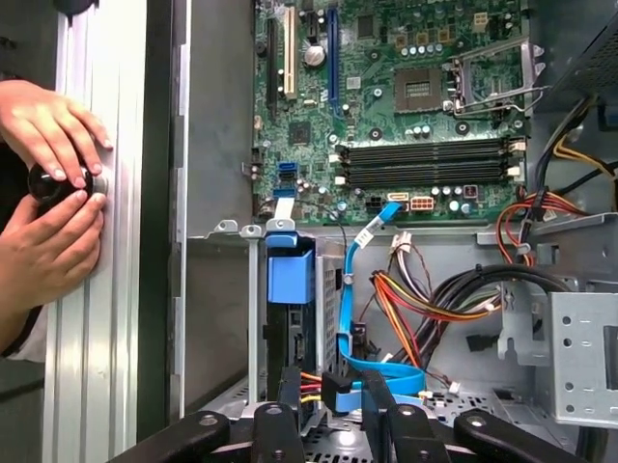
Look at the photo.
Question: Let me know the depth of pixel (533, 143). (Unit: cm) Leave out the unit.
Answer: 32.0

Question: Is the distance from the camera to pixel (573, 394) greater than the distance to pixel (570, 50)? Return a boolean.
Answer: false

Question: So how far away from us is pixel (125, 237) in this picture in cm? Leave out the unit.
Answer: 43.0

Question: What's the z-distance of pixel (77, 117) from the camera in cm? Leave out the unit.
Answer: 42.0

Question: How far away does pixel (500, 258) sit from the point where this was shot in cm? Leave out the unit.
Answer: 32.5

Question: Tell me the distance between the camera and pixel (271, 195). (Unit: cm) Leave out the unit.
Answer: 36.7

